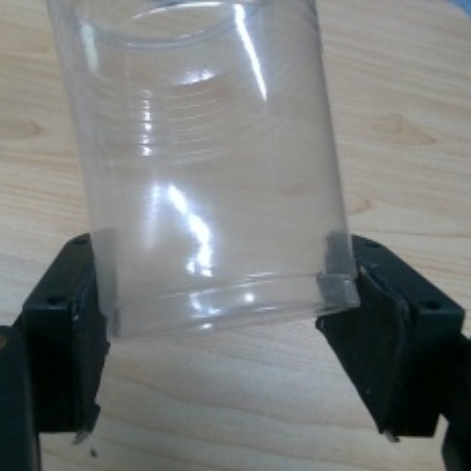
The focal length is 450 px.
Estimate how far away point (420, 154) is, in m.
0.25
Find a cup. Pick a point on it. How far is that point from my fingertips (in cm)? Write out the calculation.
Where the fingertips would meet: at (210, 271), depth ≈ 11.2 cm
Cup: at (195, 87), depth ≈ 7.5 cm
Ahead = object depth - fingertip depth = 7.5 - 11.2 = -3.7 cm
Right of the fingertips ≈ -0.5 cm
Down from the fingertips ≈ -3.3 cm
Distance = sqrt(ahead^2 + right^2 + down^2) = sqrt((-3.7)^2 + (-0.5)^2 + (-3.3)^2) = 5.0 cm
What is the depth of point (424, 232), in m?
0.22
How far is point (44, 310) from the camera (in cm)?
7.0
